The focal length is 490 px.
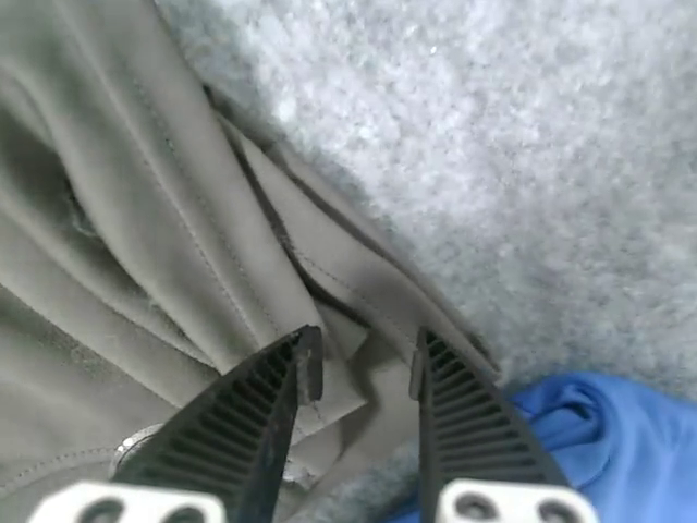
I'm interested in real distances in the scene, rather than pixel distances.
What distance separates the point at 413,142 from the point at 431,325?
0.054 metres

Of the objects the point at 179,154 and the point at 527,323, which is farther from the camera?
the point at 527,323

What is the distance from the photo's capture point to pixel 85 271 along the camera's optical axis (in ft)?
0.425

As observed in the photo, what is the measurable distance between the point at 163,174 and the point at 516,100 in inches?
3.51

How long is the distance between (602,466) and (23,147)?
0.163m

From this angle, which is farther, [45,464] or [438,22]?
[45,464]

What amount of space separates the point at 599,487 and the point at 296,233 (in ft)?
0.328

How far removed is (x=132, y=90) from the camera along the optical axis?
114 millimetres

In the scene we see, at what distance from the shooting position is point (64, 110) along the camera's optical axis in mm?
117

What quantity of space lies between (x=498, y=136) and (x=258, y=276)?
7.2cm

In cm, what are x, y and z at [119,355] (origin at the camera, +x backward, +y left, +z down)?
(-13.9, 6.3, 2.8)

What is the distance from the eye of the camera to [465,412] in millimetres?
97

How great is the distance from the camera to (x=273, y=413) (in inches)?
3.90

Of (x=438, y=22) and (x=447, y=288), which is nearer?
(x=438, y=22)

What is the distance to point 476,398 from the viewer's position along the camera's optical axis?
0.332 feet

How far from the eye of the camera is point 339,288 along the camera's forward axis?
13.6 centimetres

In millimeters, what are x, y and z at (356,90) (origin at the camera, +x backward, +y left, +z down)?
(-123, -3, -41)

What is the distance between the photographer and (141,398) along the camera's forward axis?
0.473 ft

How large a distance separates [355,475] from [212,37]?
146 mm

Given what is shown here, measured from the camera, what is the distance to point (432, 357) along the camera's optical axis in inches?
4.55

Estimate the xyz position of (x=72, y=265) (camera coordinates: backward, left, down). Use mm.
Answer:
(-129, 70, 2)
